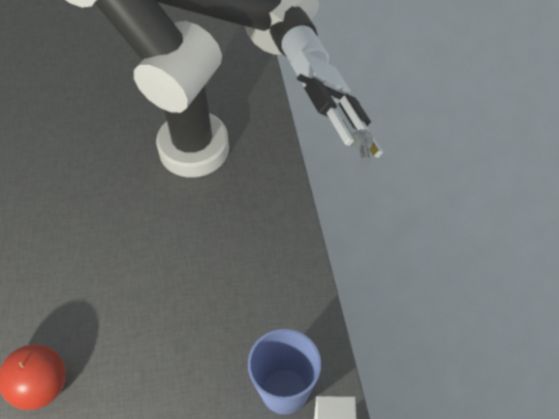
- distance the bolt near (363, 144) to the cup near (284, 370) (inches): 12.3
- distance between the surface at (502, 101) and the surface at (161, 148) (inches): 49.7
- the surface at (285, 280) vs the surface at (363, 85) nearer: surface at (285, 280)
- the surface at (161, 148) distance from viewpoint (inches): 42.2
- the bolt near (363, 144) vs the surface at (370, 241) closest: bolt near (363, 144)
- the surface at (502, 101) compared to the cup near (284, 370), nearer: cup near (284, 370)
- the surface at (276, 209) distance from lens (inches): 41.3
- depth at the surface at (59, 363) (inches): 34.3
